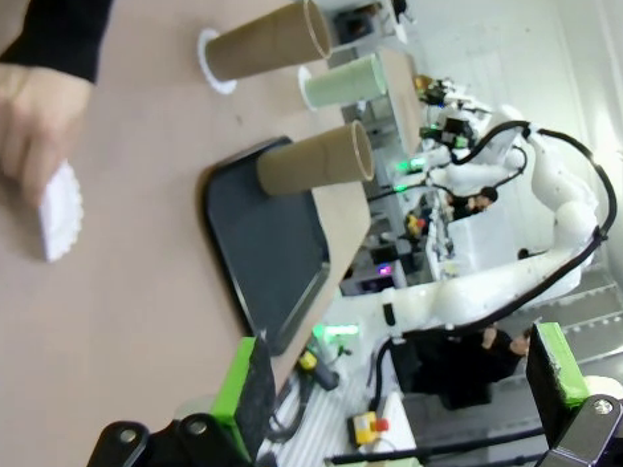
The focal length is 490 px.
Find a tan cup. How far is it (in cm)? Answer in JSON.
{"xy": [333, 157], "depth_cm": 66.3}
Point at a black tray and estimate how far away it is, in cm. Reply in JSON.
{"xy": [268, 242], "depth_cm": 68.7}
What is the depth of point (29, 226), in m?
0.305
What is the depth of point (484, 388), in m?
3.123
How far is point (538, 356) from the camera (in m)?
0.113
